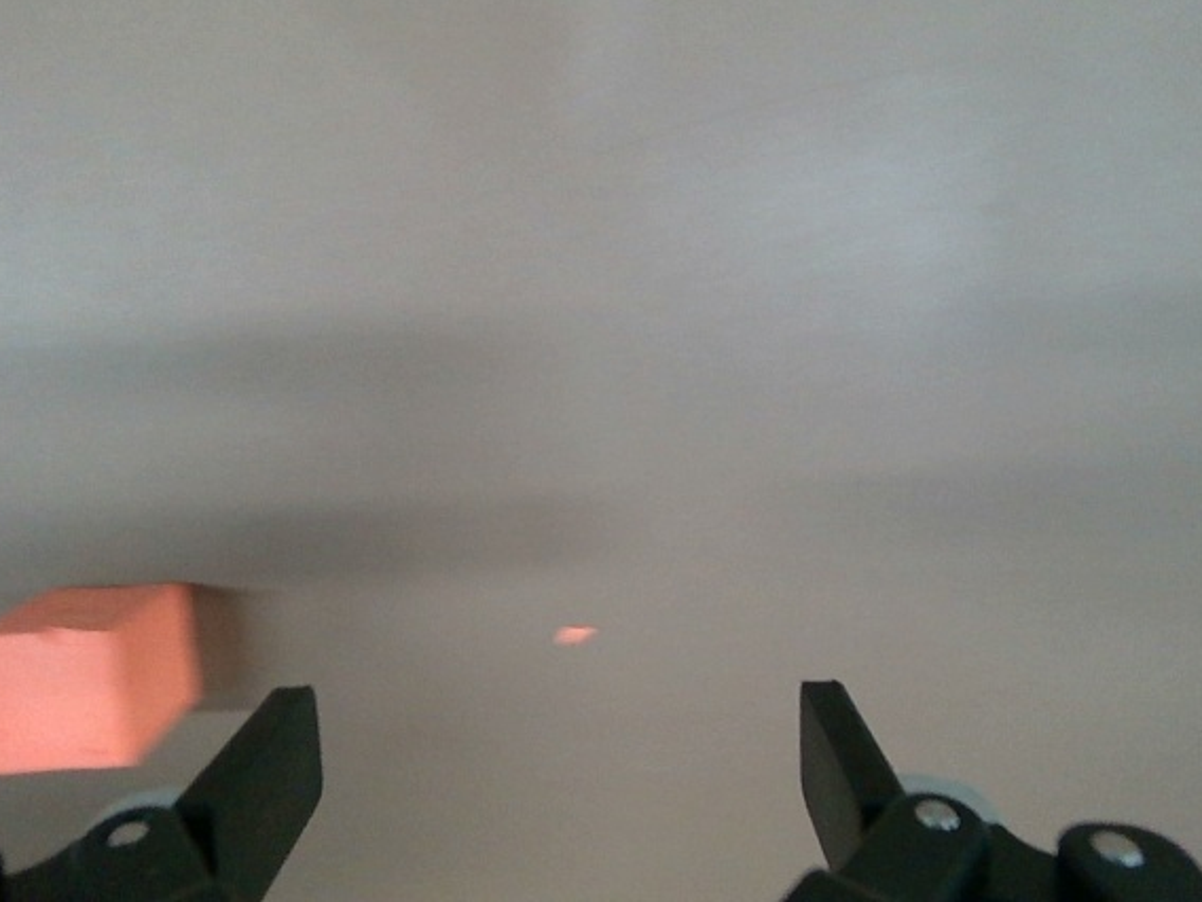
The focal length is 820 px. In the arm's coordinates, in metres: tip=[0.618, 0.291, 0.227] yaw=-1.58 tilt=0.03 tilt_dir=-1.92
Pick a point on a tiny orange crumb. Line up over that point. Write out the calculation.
Tiny orange crumb: at (578, 634)
Where the gripper would land: (576, 460)
Error right in the picture ≈ 0.000 m
Error up in the picture ≈ -0.089 m
Picture right, in the arm's axes = (cos(yaw), sin(yaw)) = (cos(-1.58), sin(-1.58)) = (-0.009, -1.000)
Picture up, in the arm's axes = (-sin(yaw), cos(yaw)) = (1.000, -0.009)
Move = error right × picture right + error up × picture up = 0.000 × (-0.009, -1.000) + (-0.089) × (1.000, -0.009) = (-0.089, 0.001) m
Target = tip + move = (0.618, 0.291) + (-0.089, 0.001) = (0.529, 0.292) m
Length of the move = √((-0.089)² + 0.001²) = 0.089 m
Lined up before the move (within 0.02 m)? 0.089 ≥ 0.02, so no
